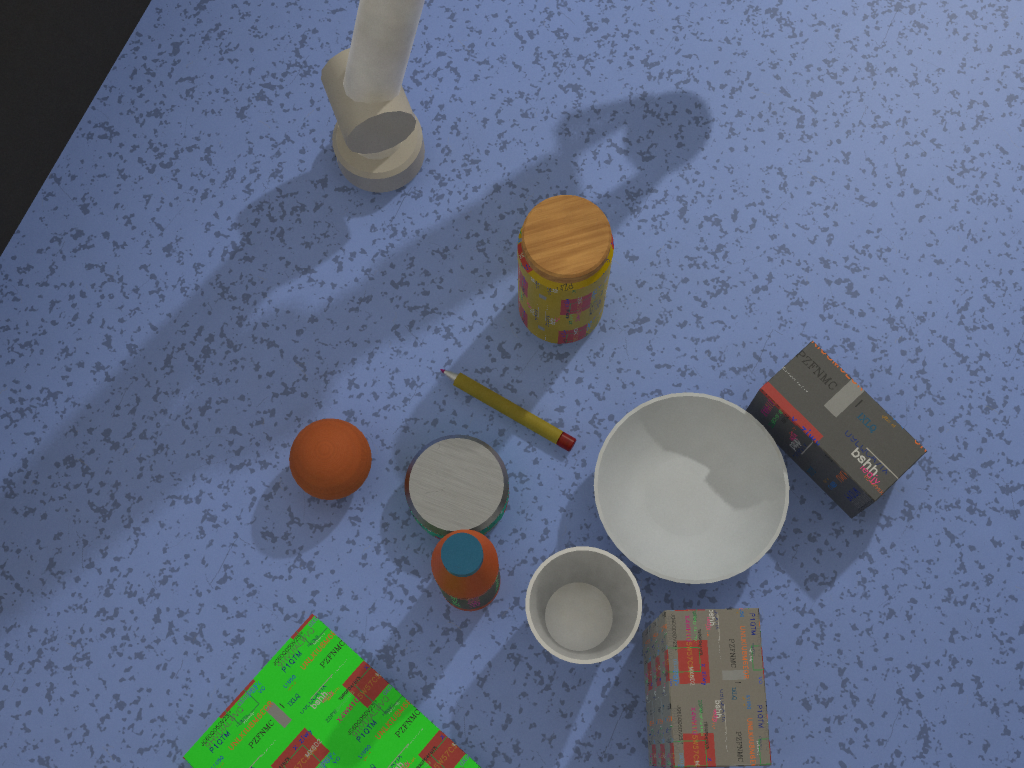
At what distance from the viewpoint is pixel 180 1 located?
3.841 ft

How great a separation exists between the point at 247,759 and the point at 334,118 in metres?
0.57

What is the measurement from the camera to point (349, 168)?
108.3 cm

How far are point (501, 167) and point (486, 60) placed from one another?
0.11 m

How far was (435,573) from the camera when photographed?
909mm

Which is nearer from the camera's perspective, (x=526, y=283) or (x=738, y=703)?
(x=738, y=703)

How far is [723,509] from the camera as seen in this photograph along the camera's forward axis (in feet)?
3.35

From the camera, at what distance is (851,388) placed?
0.98m

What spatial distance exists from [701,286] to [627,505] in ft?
0.69

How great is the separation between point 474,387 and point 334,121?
11.45 inches

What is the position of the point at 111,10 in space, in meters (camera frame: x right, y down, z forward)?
(-0.362, -0.337, 1.113)

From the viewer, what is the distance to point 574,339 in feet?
3.47

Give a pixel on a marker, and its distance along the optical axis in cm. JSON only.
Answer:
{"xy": [511, 410], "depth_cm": 103.9}

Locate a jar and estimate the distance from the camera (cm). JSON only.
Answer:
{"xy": [563, 268], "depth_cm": 92.4}

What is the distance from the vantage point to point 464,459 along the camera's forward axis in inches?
39.54

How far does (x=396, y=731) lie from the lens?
96.3 centimetres

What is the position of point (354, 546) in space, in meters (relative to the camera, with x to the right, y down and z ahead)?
(-0.130, 0.134, 1.020)

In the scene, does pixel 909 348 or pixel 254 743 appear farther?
pixel 909 348

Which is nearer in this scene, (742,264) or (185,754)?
(185,754)
